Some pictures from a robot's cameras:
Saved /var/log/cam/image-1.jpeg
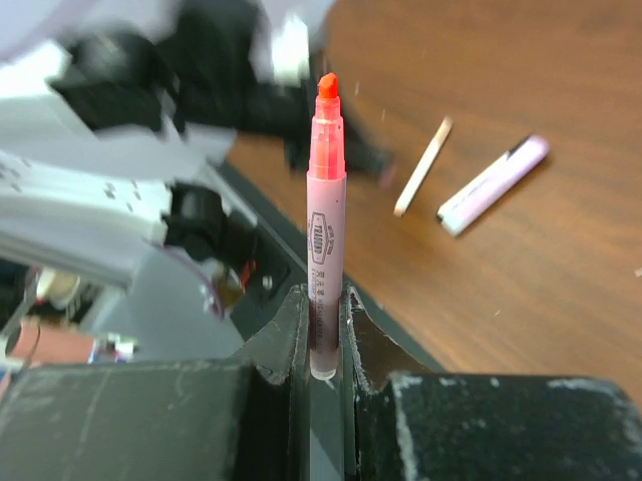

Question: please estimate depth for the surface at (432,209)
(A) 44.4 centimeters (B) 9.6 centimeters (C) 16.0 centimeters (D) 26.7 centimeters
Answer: A

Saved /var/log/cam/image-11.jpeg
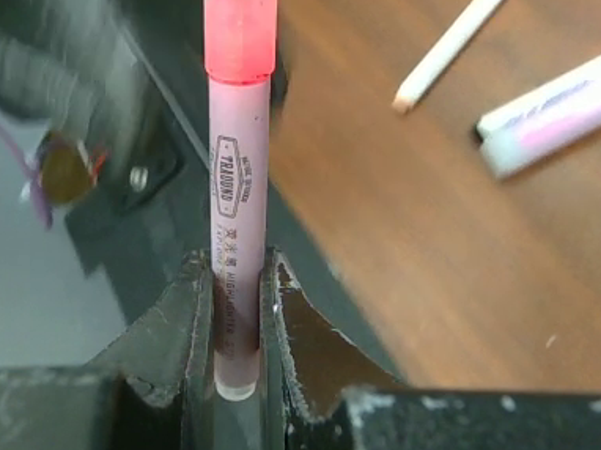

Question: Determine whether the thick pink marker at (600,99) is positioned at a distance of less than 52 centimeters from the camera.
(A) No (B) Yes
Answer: B

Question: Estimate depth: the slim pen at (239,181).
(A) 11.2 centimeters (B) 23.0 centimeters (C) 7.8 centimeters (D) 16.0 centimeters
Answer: A

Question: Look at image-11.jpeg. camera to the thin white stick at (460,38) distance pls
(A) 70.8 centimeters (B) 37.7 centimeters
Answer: B

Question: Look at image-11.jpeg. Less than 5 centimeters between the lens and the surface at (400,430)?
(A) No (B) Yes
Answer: B

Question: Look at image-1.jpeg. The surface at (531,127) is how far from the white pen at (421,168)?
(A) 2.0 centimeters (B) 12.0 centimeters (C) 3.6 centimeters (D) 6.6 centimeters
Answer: B

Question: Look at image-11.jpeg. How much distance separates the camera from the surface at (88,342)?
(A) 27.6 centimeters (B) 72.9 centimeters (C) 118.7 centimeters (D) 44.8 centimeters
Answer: D

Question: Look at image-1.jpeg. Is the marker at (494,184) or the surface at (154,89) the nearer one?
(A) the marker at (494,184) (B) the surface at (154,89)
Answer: B

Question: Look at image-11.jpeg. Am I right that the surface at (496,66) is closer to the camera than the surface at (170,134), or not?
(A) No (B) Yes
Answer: B

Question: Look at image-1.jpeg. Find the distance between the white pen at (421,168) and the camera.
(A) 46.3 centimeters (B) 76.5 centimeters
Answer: A

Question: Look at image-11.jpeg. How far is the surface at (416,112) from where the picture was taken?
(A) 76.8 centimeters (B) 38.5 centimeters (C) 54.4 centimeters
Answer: B

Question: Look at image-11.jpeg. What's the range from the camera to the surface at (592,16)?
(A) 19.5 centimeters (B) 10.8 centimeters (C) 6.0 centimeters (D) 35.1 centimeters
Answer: D

